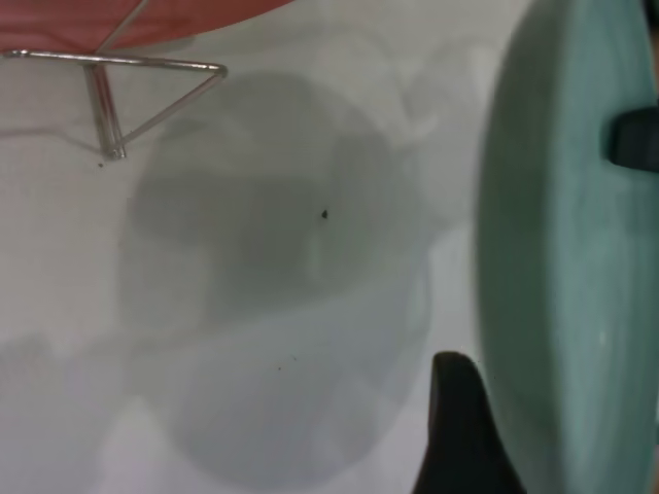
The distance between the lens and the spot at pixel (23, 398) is 6.8 inches.
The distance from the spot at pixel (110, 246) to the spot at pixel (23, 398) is 1.9 inches.
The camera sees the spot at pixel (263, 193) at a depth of 8.7 inches.
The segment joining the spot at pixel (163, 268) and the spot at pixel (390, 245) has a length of 3.9 inches.
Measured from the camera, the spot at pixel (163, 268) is 7.8 inches away.
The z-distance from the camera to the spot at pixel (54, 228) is 7.1 inches.
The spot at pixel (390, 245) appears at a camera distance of 10.2 inches.
